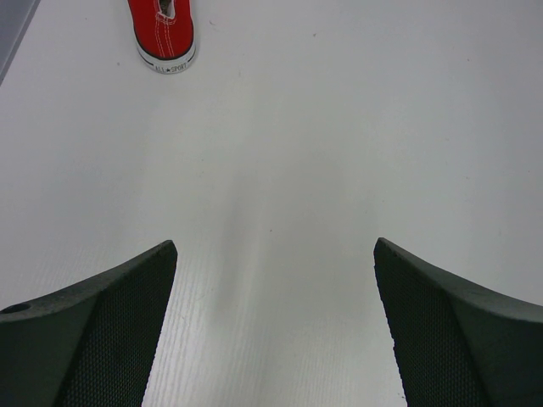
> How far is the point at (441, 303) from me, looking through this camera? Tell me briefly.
The distance from the camera to the point at (441, 303) is 86 mm.
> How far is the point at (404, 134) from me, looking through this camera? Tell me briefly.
The distance from the camera to the point at (404, 134) is 401 mm.
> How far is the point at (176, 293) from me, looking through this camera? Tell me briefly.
The distance from the camera to the point at (176, 293) is 321 mm.
